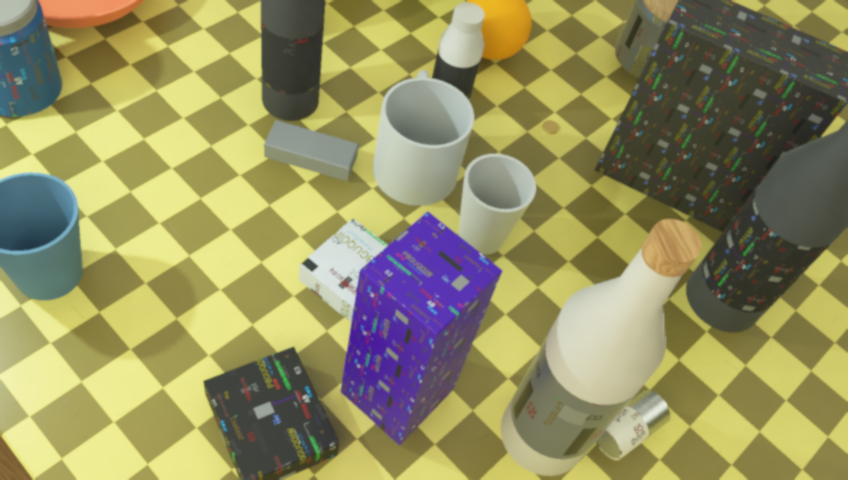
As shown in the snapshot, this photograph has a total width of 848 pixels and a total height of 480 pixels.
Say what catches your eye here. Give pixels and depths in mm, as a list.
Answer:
- box [415, 324]: 576 mm
- cup [496, 191]: 842 mm

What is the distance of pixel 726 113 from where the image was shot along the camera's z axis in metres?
0.798

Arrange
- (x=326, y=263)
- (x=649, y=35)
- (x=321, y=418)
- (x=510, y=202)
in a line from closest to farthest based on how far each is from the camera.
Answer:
(x=321, y=418) < (x=326, y=263) < (x=510, y=202) < (x=649, y=35)

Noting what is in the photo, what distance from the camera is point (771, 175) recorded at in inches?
28.15

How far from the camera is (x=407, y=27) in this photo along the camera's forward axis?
1011mm

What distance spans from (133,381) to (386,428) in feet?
0.703

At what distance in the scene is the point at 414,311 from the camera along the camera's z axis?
22.47 inches

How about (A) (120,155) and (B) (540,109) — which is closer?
(A) (120,155)

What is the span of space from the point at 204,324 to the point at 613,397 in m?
0.364

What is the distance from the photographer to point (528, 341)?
0.802 meters

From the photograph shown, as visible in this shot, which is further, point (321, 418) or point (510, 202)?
point (510, 202)

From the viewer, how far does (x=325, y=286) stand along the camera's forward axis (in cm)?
77.3

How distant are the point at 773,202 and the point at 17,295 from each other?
642 mm

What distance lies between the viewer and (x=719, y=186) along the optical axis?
86.5 cm

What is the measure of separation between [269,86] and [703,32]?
41.6cm

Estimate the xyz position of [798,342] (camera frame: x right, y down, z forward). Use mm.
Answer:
(363, 99, 845)

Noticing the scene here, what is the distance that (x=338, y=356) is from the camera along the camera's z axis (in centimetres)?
76.6

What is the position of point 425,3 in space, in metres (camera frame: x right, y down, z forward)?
(0.002, -0.282, 1.039)
